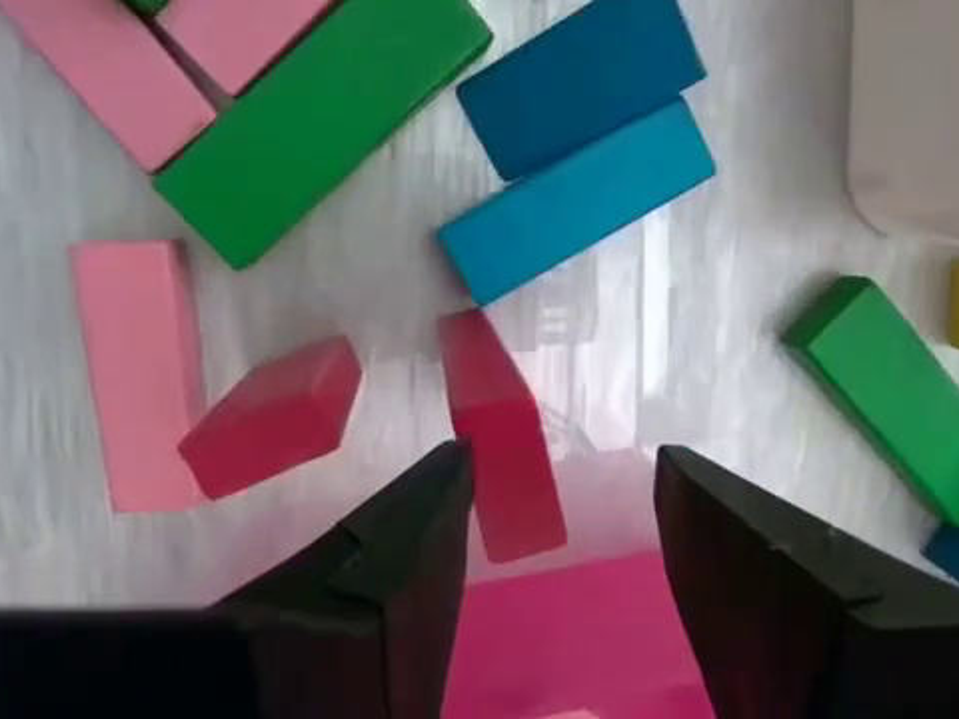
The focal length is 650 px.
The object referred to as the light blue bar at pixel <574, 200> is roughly 7.5 centimeters long.
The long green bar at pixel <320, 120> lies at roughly 16.4 centimeters from the camera.
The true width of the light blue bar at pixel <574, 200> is 2.4 centimeters.
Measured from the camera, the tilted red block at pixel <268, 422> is 13.2 centimeters away.
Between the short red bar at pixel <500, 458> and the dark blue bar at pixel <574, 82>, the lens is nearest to the short red bar.
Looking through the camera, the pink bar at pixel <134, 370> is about 17.3 centimeters away.
